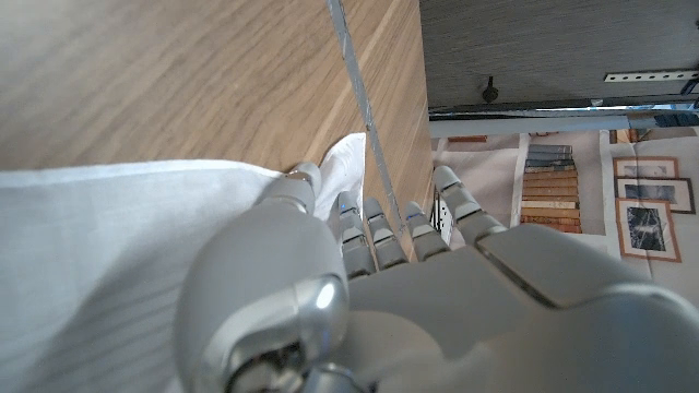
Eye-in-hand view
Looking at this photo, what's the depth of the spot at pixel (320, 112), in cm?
17.3 centimetres or so.
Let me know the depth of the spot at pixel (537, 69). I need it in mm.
Its depth is about 1469 millimetres.
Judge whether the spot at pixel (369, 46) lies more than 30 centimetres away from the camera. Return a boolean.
false
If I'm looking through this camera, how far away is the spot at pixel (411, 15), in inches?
The depth is 12.1 inches.
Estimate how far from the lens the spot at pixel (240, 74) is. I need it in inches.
Estimated at 4.6 inches.
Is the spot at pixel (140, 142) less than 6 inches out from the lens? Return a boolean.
true
